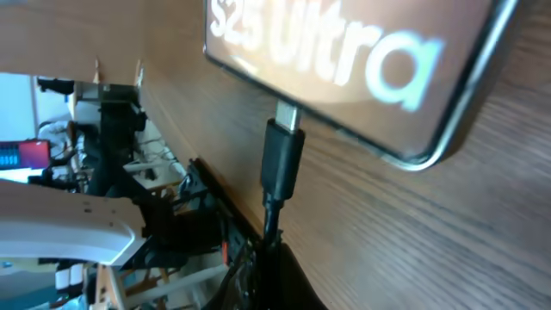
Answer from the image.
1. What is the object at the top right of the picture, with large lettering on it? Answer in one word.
Phone
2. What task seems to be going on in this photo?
A charging cable is being plugged into a phone.
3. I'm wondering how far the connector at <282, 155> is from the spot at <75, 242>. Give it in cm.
28.7 cm.
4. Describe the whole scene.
A close-up, tilted view shows a brown wooden surface with a device on it displaying large white letters, and a black plug at its edge. To the left, past the edge of the surface, is a cluttered, blurry room with dark equipment and a lit screen.
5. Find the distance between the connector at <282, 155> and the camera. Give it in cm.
8.0 cm.
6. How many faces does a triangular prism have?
Five faces
